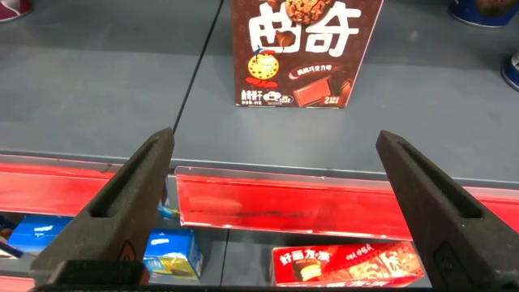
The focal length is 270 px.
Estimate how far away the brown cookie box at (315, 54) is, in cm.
18.8
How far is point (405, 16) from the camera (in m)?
0.319
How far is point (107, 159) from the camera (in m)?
0.189
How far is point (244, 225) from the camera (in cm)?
20.7
